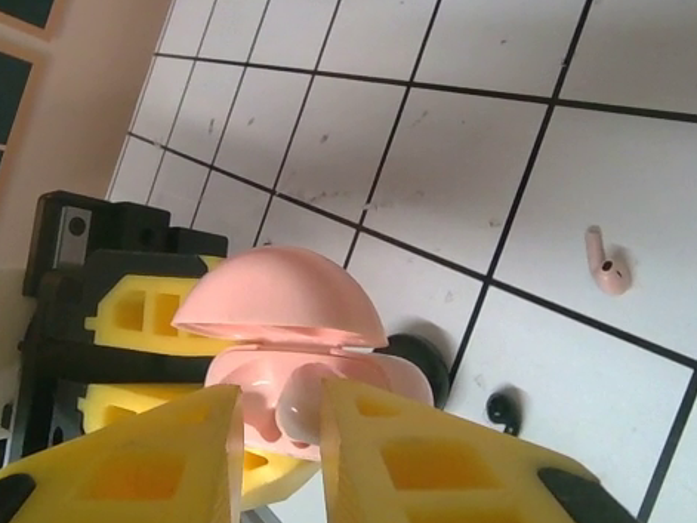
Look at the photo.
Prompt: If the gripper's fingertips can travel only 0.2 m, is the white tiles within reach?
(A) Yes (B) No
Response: (B) No

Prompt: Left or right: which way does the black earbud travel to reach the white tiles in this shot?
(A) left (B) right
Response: (B) right

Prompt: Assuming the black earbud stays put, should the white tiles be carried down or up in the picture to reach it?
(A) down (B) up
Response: (A) down

